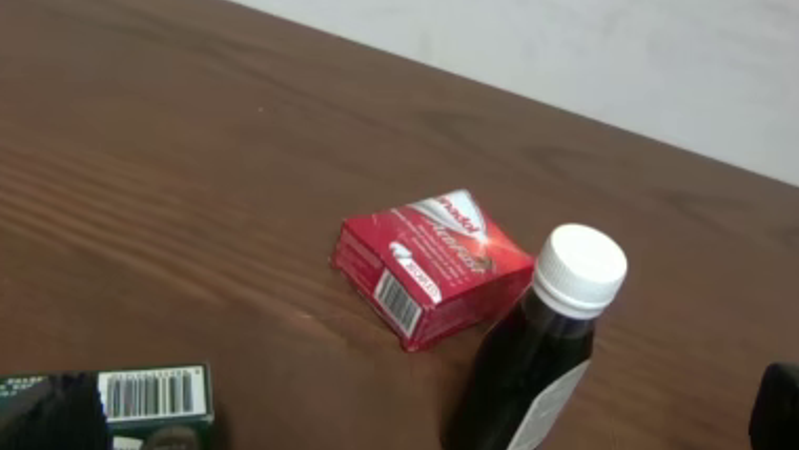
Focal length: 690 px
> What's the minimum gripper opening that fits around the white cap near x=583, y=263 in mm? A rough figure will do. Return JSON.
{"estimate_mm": 30}
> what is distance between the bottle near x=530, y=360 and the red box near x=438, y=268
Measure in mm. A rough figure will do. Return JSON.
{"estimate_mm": 86}
